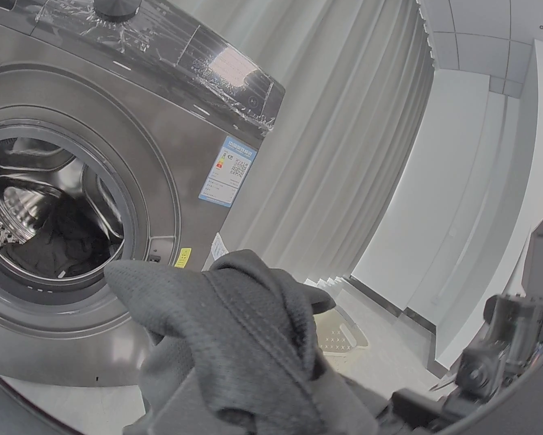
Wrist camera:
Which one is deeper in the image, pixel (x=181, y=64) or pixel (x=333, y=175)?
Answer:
Pixel (x=333, y=175).
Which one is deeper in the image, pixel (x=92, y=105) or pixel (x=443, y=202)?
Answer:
Pixel (x=443, y=202).
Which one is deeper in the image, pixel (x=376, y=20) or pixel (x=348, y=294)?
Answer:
Pixel (x=348, y=294).
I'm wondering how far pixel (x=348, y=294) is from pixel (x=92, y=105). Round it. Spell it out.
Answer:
Two hundred twenty-eight centimetres.
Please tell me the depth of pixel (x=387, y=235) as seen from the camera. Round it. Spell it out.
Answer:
Two hundred twenty-two centimetres.
